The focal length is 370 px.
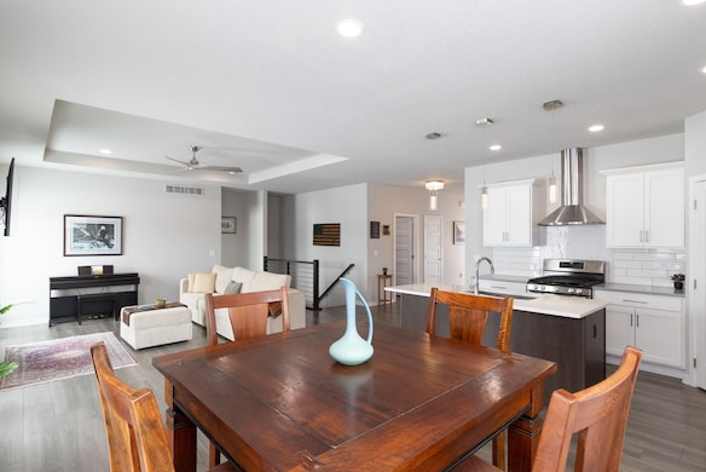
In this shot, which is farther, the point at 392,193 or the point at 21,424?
the point at 392,193

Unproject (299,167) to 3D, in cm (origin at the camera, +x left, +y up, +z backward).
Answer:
(94, 119, -650)

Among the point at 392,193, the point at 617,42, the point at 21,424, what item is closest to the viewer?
the point at 617,42

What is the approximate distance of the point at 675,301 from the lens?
12.2 ft

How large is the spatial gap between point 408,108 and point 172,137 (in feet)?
10.9

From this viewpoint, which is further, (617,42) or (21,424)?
(21,424)

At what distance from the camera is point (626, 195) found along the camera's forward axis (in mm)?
4325

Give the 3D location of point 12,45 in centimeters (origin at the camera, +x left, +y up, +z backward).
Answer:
(210, 117, -230)

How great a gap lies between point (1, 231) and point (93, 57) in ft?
16.9

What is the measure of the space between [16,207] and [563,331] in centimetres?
774

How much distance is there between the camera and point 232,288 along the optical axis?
573cm

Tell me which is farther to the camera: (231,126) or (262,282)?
(262,282)

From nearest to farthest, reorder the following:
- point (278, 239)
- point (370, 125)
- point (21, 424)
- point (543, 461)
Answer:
point (543, 461)
point (21, 424)
point (370, 125)
point (278, 239)

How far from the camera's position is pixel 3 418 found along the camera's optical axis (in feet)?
9.47

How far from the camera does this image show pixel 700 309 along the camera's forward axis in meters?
3.49

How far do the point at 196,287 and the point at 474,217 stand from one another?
4.85 meters

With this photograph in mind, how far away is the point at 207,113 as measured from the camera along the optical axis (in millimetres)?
3514

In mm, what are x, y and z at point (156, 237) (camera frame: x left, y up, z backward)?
(3869, -41, -7281)

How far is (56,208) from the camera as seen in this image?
6264 mm

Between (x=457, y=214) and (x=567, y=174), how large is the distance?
179 inches

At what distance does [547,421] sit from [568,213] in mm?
4628

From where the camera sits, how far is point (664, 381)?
12.1ft

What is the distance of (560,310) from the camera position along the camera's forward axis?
275 cm
